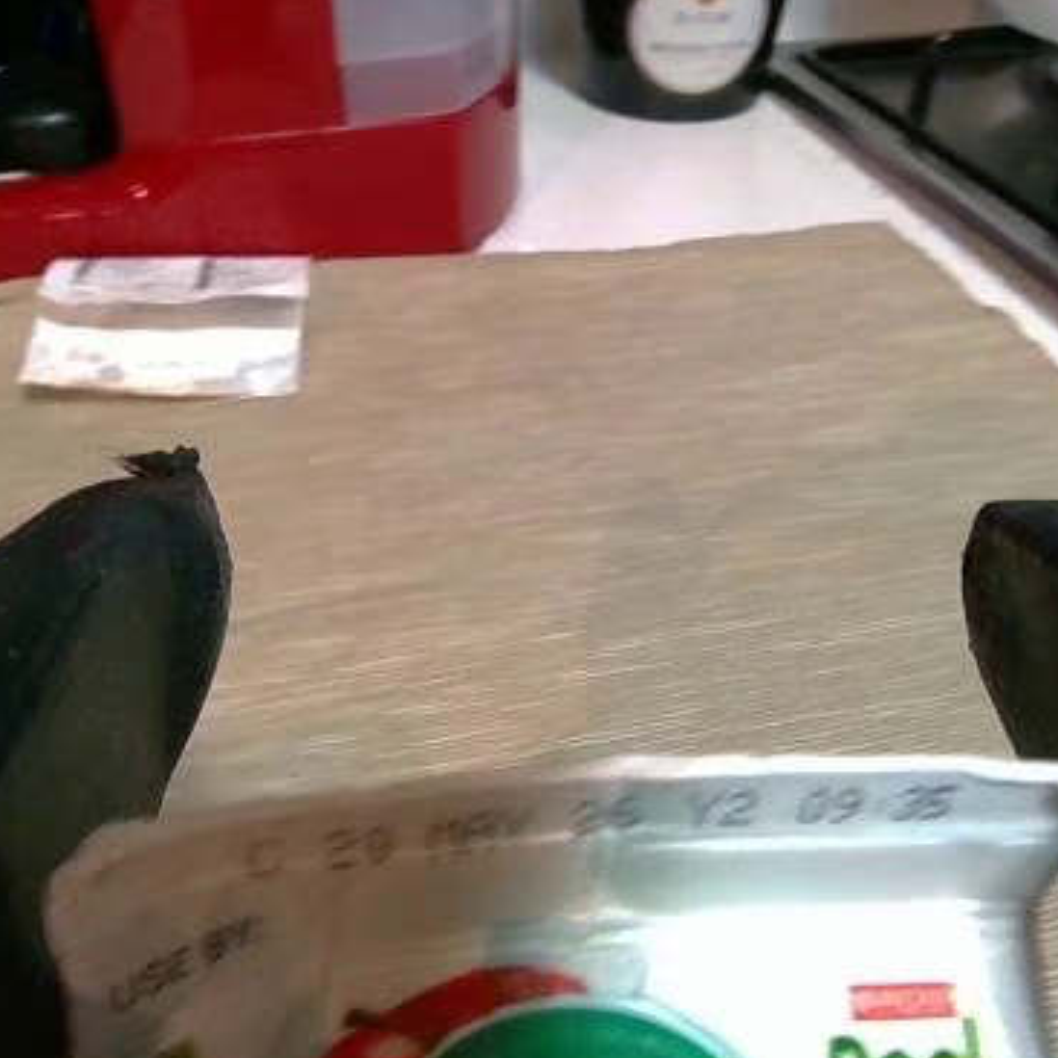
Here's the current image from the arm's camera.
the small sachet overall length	2.9 inches
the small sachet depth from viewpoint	12.8 inches
